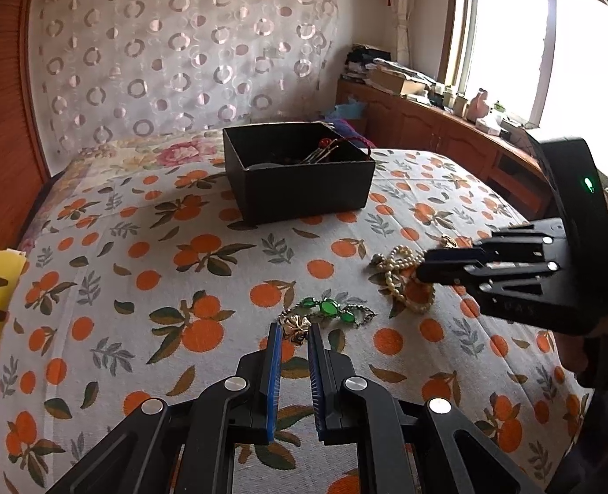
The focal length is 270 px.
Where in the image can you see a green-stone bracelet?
(331,308)

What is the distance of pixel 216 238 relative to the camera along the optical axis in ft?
0.744

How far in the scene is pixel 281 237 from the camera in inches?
9.25

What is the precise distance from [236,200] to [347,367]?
220 millimetres

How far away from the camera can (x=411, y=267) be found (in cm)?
22.3

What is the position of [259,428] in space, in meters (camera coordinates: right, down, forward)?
(-0.012, 0.049, 0.061)

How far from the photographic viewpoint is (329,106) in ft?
7.001

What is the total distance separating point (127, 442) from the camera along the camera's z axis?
4.5cm

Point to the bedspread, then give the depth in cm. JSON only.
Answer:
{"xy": [142, 273], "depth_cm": 18.8}

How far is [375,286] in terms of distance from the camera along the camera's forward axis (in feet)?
0.664

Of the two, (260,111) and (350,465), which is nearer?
(350,465)

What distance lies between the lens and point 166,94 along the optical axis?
155.5 cm

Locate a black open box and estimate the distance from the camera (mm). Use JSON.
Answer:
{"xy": [296, 189], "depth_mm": 233}

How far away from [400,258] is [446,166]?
31.9cm

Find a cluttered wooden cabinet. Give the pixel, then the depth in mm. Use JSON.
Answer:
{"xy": [428, 128], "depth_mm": 1396}

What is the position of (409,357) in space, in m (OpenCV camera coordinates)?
(0.070, 0.071, 0.158)

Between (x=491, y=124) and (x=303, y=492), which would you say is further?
(x=491, y=124)

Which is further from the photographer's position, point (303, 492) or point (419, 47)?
point (419, 47)

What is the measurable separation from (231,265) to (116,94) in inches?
80.78

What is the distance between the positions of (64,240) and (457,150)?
1610 mm

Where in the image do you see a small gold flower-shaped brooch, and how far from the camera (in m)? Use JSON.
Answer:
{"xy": [294, 327], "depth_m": 0.168}

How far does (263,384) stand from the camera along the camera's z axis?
7.7 cm
